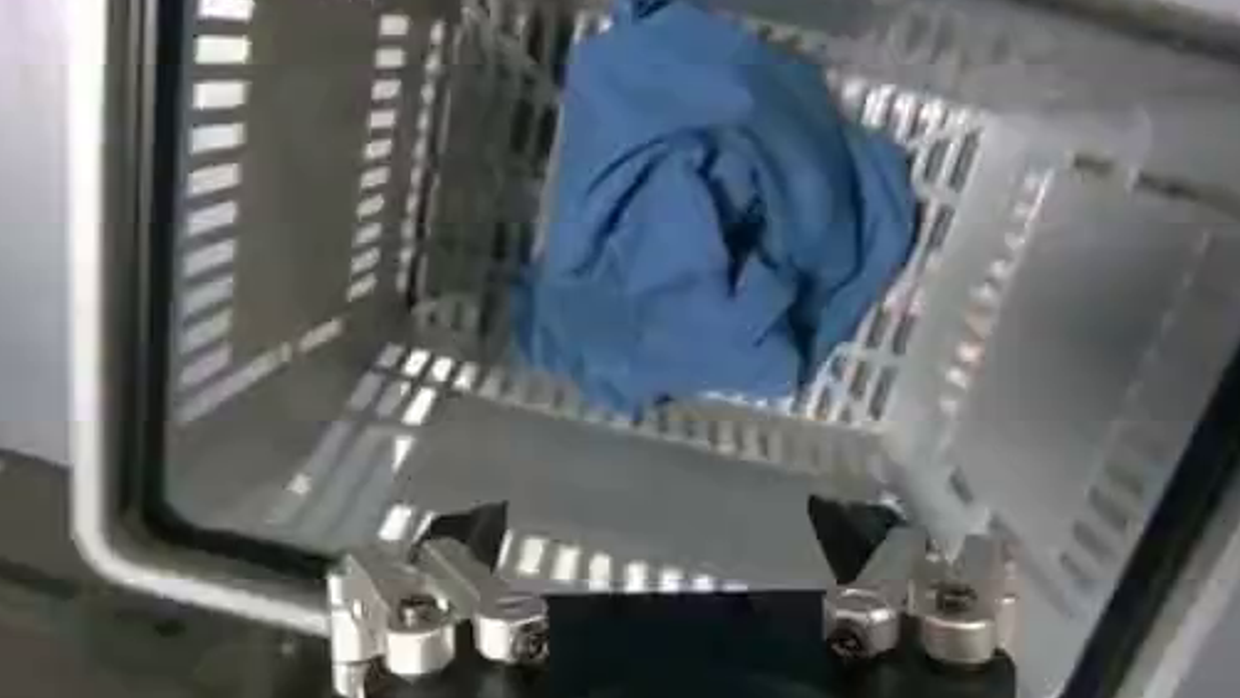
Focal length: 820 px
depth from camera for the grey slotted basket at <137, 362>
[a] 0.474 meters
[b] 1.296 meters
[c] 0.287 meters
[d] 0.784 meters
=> c
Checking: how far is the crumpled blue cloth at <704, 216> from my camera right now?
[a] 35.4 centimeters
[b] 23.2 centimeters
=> a
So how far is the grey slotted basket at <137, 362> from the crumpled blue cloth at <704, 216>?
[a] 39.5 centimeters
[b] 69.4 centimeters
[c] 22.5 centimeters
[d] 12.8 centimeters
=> c
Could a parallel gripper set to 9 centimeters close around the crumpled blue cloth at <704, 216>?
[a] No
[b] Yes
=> a
